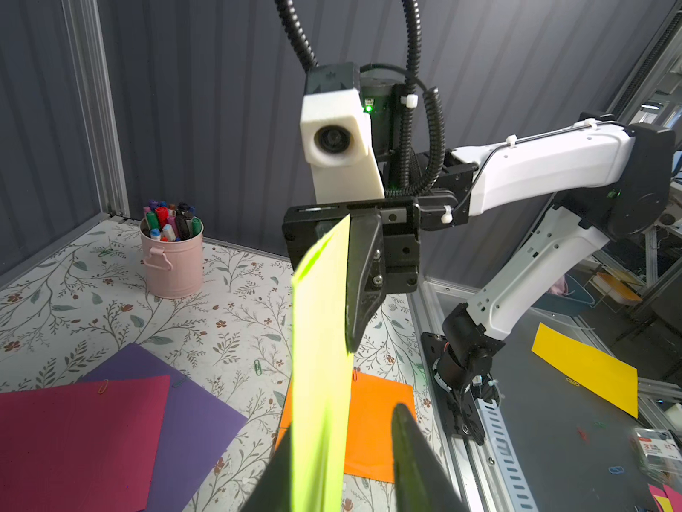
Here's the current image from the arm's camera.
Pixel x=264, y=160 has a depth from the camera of 644mm.
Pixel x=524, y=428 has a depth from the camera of 499mm.
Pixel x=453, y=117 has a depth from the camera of 585mm.
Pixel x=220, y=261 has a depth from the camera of 633mm.
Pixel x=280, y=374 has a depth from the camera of 465mm.
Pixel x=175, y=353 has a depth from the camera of 448mm.
